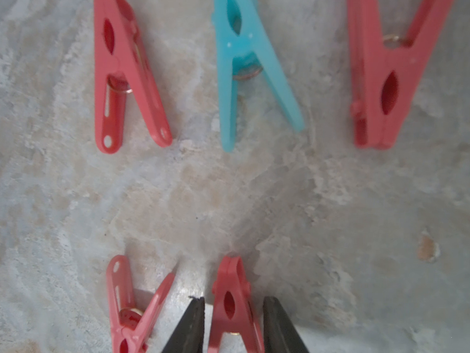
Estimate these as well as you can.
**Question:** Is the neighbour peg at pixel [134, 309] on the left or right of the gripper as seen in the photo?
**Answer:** left

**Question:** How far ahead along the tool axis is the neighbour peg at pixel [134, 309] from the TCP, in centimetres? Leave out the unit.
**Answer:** 0.6

